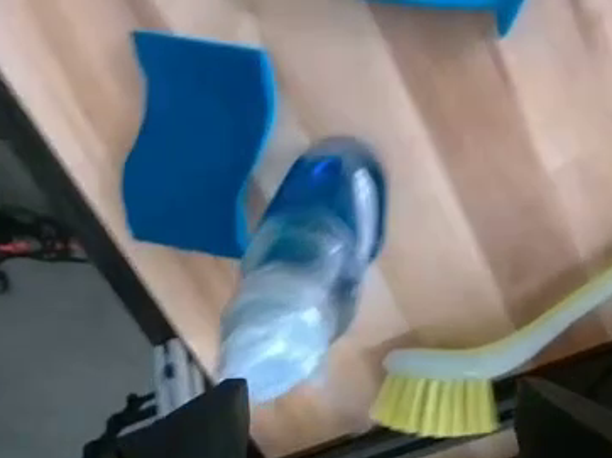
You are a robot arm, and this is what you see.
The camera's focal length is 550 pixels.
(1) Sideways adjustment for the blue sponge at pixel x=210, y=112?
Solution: left 7.5 centimeters
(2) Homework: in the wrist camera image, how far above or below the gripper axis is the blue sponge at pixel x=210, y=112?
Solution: up 5.0 centimeters
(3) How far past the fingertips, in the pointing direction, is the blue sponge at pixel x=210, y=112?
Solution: 19.0 centimeters
